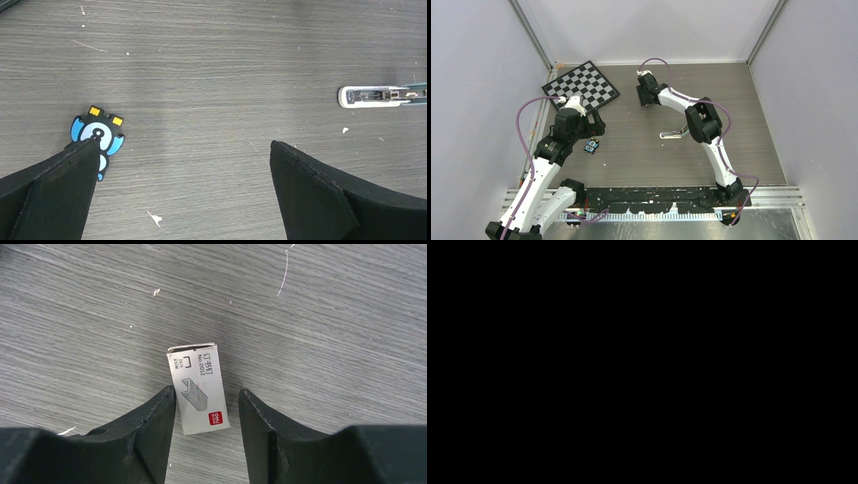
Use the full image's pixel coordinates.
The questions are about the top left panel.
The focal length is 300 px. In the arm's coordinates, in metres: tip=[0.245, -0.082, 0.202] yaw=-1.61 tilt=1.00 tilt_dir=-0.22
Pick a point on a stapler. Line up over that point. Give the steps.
Stapler: pixel (404, 93)
Spot straight below the gripper: (140, 143)
Error right in the image ≈ 0.359 m
Error up in the image ≈ 0.068 m
Image right, in the arm's axes = (cos(yaw), sin(yaw)) = (cos(-1.61), sin(-1.61)) = (-0.039, -0.999)
Image up, in the arm's axes = (-sin(yaw), cos(yaw)) = (0.999, -0.039)
Move = error right × image right + error up × image up = 0.359 × (-0.039, -0.999) + 0.068 × (0.999, -0.039) = (0.054, -0.361) m
Target = tip + move = (0.245, -0.082) + (0.054, -0.361) = (0.299, -0.443) m
Length of the move = √(0.054² + (-0.361)²) = 0.365 m
Lined up already (within 0.02 m)? 0.365 ≥ 0.02, so no
